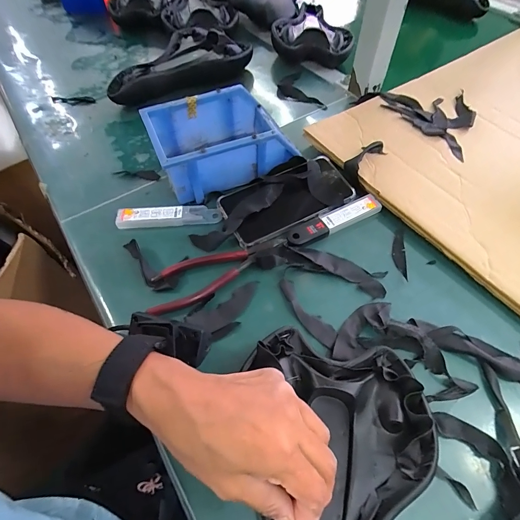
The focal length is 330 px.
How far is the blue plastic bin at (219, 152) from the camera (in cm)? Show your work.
Edges: (160, 164), (271, 117)
Actual size ≈ 16.3 cm
Size in the image = √((271 − 160)² + (164 − 117)²) = 121 px
Depth = focal length × actual size ÷ size in the image = 330 × 16.3 ÷ 121 = 44.5 cm
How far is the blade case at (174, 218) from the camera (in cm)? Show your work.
Edges: (115, 219), (221, 214)
Actual size ≈ 13.4 cm
Size in the image = √((221 − 115)² + (219 − 214)²) = 106 px
Depth = focal length × actual size ÷ size in the image = 330 × 13.4 ÷ 106 = 41.7 cm
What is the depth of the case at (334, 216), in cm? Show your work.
Edges: (287, 242), (378, 202)
Actual size ≈ 12.2 cm
Size in the image = √((378 − 287)² + (242 − 202)²) = 99 px
Depth = focal length × actual size ÷ size in the image = 330 × 12.2 ÷ 99 = 40.7 cm
